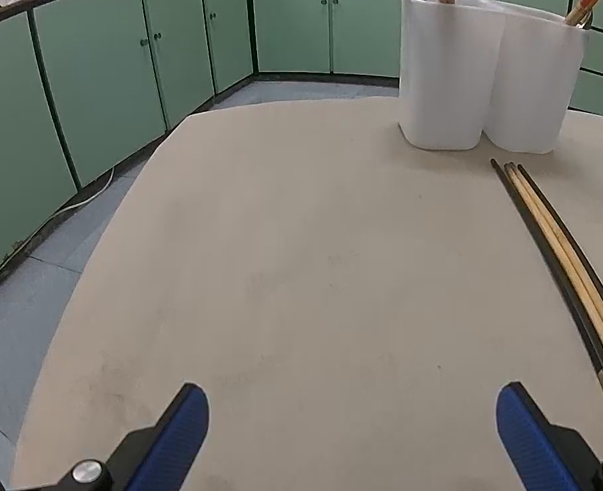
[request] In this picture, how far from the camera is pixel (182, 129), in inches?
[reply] Pixel (182, 129) appears at a camera distance of 15.5 inches.
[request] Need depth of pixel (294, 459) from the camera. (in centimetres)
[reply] From the lens, pixel (294, 459) is about 13.3 centimetres away.
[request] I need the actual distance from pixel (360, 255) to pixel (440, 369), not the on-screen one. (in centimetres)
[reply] From pixel (360, 255) to pixel (440, 369) it is 7.9 centimetres.
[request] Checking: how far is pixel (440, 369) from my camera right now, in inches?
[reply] Pixel (440, 369) is at a depth of 6.2 inches.
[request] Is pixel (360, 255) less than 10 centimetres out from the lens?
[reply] No.
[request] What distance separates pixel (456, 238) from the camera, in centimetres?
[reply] From the lens, pixel (456, 238) is about 22.2 centimetres away.
